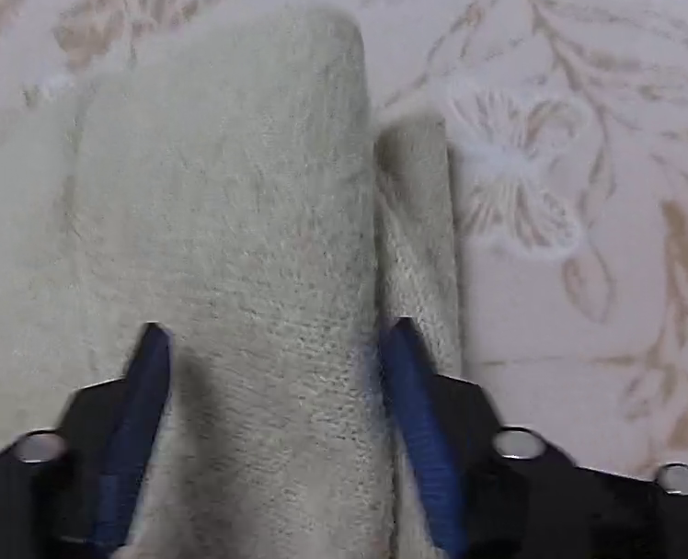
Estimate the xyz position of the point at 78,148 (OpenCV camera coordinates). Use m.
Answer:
(-0.083, -0.040, 0.161)

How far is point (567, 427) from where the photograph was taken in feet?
0.50

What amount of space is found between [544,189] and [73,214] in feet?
0.49

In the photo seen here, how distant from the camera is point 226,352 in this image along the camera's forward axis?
0.397ft

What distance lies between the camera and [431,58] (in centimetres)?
21.0

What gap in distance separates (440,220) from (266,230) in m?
0.06

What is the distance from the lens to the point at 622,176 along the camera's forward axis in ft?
0.56

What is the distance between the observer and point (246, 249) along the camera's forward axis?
0.12 metres

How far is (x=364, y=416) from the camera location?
0.371ft

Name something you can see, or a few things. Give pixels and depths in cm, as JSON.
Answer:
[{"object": "sweater", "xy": [258, 223], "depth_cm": 12.6}]

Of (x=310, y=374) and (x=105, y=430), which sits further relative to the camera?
(x=310, y=374)

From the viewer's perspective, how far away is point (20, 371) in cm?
14.0

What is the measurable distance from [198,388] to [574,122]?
15.0 centimetres

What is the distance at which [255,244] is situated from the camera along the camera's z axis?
125mm

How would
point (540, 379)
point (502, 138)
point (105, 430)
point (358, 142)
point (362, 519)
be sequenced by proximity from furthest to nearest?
point (502, 138)
point (540, 379)
point (358, 142)
point (362, 519)
point (105, 430)

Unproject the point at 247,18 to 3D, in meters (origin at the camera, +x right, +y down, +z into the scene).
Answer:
(-0.045, -0.124, 0.250)
